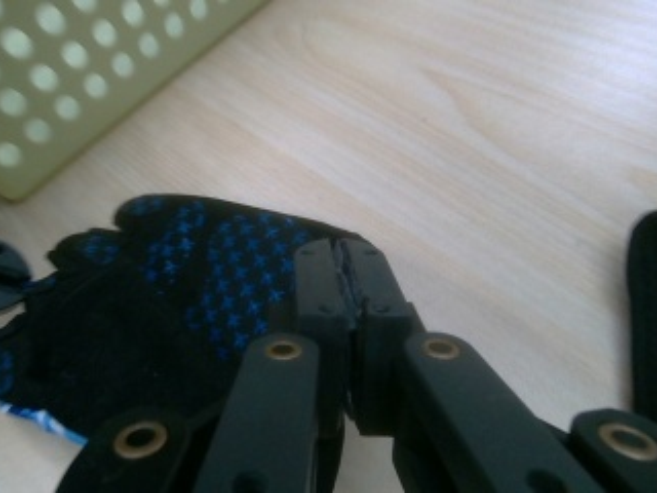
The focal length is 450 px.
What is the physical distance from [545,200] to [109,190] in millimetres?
171

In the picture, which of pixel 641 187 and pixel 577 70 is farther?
pixel 577 70

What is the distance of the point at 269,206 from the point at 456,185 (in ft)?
0.230

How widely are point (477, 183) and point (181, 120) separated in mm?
130

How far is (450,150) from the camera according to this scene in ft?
0.576

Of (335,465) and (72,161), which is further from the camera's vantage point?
(72,161)

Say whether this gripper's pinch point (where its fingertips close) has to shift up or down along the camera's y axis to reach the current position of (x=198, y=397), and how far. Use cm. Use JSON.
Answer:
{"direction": "down", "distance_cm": 2.5}

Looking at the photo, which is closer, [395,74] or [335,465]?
[335,465]

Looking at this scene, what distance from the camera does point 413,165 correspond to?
0.174 metres

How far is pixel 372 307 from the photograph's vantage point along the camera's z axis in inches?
3.16

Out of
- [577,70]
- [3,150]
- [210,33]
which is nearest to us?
[3,150]

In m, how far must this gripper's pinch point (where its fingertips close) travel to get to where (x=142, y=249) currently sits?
0.064

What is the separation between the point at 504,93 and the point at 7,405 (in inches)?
8.16

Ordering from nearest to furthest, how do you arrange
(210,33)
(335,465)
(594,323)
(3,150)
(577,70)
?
1. (335,465)
2. (594,323)
3. (3,150)
4. (577,70)
5. (210,33)

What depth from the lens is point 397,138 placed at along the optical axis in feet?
0.594

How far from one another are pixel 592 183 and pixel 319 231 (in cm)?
10.1

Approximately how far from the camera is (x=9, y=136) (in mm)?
161

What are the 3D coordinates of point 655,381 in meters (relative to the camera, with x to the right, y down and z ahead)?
(0.086, 0.035, 0.124)

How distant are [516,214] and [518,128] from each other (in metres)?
0.039

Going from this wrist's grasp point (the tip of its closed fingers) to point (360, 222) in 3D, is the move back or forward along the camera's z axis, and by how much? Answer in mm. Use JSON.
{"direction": "forward", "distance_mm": 52}

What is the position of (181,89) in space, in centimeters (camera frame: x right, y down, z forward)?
(-7.0, -7.5, 20.8)

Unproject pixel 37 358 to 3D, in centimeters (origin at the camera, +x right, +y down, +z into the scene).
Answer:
(-8.6, 3.3, 12.4)

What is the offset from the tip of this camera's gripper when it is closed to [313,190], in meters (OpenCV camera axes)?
(-0.006, -0.030, 0.061)

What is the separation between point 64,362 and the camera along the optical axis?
0.124m

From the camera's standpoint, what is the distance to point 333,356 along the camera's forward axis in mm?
77

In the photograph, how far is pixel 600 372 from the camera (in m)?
0.134

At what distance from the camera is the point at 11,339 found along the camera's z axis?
0.125 m
